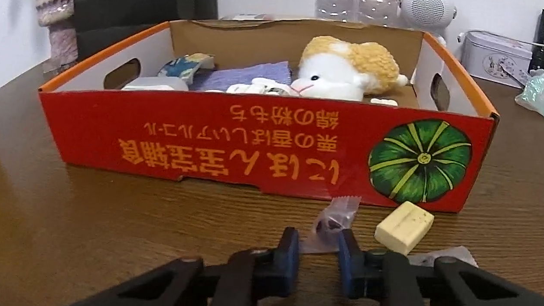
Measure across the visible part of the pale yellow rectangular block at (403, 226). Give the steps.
Real size ≈ 2.3 cm
Edge pixels: (389, 214), (420, 241)
Size in the image = √((420 − 389)² + (241 − 214)²) = 41 px
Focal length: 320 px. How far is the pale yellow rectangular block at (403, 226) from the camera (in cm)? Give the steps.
Distance from the camera = focal length × real size / size in the image = 320 × 2.3 / 41 = 18.0 cm
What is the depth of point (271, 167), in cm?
18.7
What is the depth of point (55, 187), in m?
0.19
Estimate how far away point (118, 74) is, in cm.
28.0
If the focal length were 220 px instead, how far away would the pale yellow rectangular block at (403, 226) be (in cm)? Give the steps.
Distance from the camera = focal length × real size / size in the image = 220 × 2.3 / 41 = 12.3 cm
